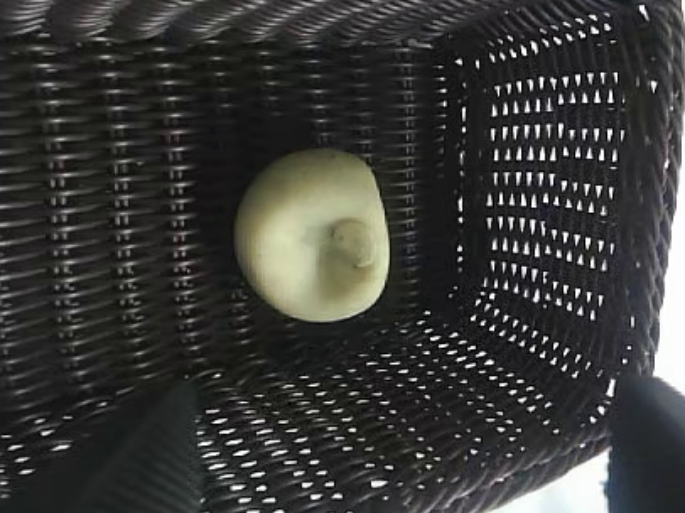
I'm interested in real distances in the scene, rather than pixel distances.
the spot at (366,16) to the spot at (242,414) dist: 138 millimetres.
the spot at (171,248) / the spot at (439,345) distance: 117 millimetres.
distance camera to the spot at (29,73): 267 millimetres.
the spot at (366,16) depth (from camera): 278 millimetres.
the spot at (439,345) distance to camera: 355 millimetres.
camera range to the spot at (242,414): 300 millimetres.
